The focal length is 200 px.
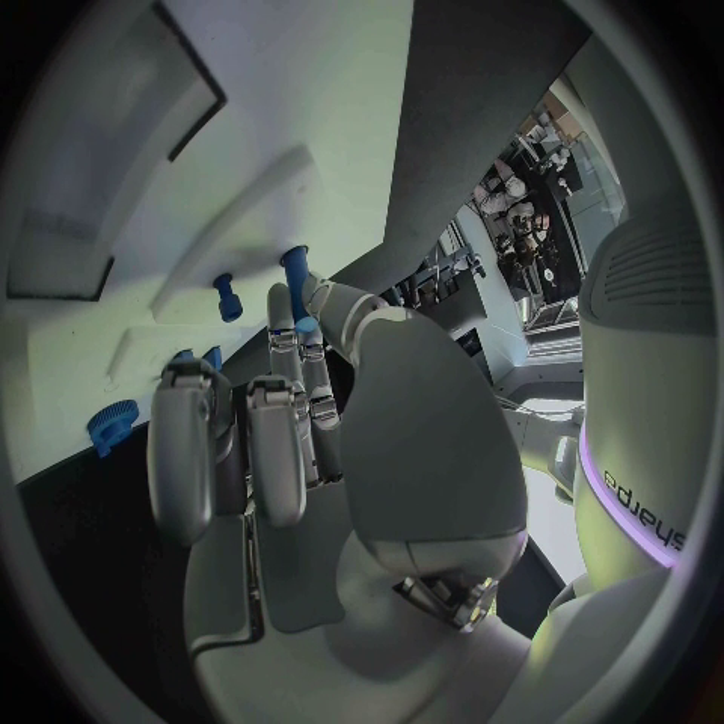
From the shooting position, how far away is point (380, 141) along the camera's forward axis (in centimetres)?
8.5

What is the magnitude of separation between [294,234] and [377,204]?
75 millimetres

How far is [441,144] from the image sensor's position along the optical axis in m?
0.110

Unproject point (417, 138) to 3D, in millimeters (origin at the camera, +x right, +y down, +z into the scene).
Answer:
(39, -116, 97)

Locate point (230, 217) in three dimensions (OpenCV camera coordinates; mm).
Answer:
(-56, -51, 71)

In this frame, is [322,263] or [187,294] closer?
[187,294]

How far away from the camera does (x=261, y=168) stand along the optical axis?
6.3 cm

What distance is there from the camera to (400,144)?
9.7 centimetres

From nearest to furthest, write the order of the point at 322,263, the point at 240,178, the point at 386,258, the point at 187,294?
the point at 240,178 → the point at 187,294 → the point at 322,263 → the point at 386,258

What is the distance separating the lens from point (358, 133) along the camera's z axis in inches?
2.91

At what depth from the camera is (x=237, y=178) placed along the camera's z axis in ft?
0.198

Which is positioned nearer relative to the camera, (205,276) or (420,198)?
(205,276)

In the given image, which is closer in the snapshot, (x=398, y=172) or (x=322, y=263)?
(x=398, y=172)

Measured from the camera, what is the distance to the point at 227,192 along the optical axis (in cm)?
6.2

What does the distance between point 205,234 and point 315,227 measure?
6.9cm

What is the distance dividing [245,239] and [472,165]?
0.740ft

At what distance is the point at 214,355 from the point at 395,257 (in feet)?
1.017

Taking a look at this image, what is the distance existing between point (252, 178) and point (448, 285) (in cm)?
164.7

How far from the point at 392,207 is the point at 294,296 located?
122 millimetres

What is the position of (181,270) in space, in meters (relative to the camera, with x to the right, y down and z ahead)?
(-0.087, -0.036, 0.074)

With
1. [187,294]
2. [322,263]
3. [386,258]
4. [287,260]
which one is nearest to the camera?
[187,294]

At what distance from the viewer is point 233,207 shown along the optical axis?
70mm

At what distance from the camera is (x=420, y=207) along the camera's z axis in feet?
0.669
